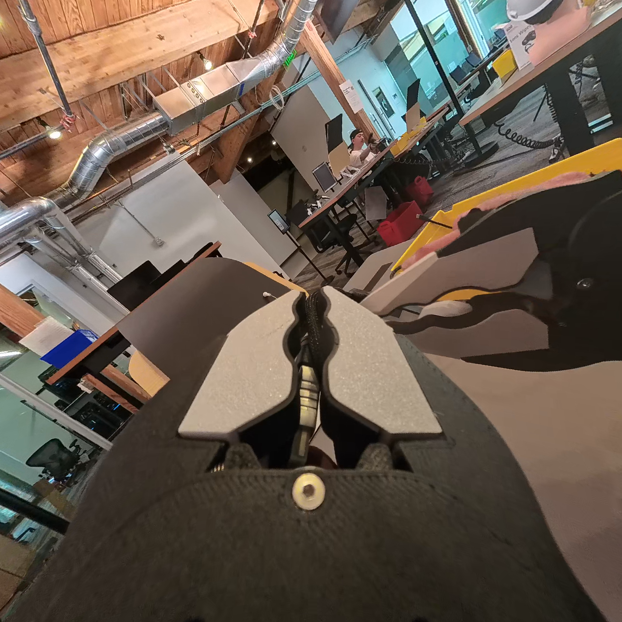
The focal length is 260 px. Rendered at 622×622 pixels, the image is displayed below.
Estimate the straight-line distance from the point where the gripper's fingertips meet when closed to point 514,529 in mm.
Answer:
114

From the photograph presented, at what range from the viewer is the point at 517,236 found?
0.401 ft

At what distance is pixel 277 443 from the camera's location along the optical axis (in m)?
0.074

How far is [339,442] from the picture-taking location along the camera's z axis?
75 millimetres

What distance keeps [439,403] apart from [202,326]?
53.6 cm

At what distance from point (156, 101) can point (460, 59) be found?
17.304ft

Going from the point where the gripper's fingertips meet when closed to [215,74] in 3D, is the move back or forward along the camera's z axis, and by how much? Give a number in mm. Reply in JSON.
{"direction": "forward", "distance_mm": 3107}

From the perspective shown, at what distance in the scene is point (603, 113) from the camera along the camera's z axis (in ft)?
6.685

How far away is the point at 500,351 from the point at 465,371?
26.4 cm

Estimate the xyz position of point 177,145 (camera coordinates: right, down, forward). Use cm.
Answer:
(-179.5, -222.0, 349.7)

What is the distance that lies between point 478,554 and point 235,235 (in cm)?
532.0

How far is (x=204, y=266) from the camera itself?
0.712 m

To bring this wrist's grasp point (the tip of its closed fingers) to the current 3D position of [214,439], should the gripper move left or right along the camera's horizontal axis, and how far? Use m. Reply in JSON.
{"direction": "left", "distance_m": 0.023}

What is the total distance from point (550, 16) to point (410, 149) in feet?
6.551

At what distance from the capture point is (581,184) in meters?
0.109

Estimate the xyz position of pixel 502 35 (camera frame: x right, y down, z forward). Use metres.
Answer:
(3.535, -5.083, 4.815)

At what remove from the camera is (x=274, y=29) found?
398.0 cm

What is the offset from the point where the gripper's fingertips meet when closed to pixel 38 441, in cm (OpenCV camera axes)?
(-421.8, 203.0, 390.0)

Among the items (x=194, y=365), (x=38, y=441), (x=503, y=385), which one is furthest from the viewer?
(x=38, y=441)

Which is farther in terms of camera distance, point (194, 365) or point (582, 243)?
point (582, 243)

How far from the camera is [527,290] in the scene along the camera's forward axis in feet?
0.434

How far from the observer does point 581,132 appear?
1243mm

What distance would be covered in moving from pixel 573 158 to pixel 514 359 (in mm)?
463

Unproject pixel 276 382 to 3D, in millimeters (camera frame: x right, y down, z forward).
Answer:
(-10, 21, 76)

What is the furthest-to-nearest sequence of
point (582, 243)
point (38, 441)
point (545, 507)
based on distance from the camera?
point (38, 441), point (545, 507), point (582, 243)

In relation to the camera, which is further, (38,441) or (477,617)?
(38,441)

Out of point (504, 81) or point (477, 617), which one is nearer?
point (477, 617)
